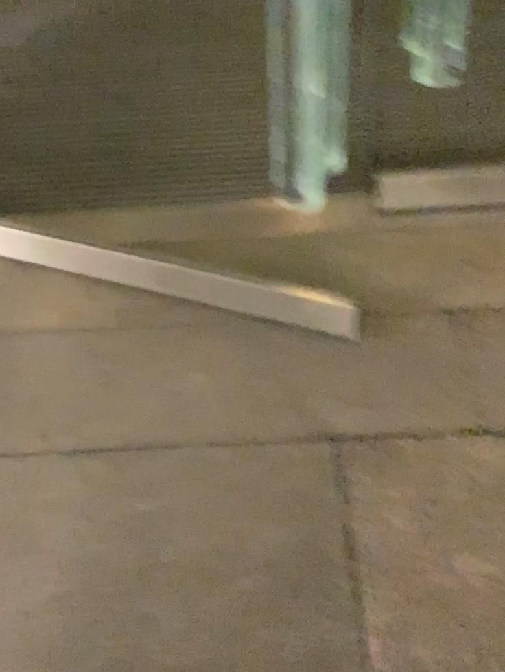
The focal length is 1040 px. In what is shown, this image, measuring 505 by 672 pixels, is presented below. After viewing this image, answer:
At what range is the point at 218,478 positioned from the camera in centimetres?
210

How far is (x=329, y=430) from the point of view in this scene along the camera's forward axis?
2.18 metres

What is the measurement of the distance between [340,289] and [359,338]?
0.15 m

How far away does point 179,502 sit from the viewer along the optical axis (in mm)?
2064

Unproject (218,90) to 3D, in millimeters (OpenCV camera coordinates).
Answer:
(-103, -745, 3106)

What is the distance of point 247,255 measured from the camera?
8.38 feet

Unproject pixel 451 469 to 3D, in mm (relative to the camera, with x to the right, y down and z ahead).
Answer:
(390, 259, 2103)

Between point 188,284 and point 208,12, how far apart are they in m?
1.40

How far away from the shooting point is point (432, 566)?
6.41 ft

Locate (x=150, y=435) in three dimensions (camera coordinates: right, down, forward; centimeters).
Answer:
(-21, 21, 218)

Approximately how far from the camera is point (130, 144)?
2.94 m

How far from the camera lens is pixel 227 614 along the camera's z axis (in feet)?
6.23

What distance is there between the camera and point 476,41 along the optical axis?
10.6 ft

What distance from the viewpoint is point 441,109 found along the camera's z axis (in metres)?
2.99
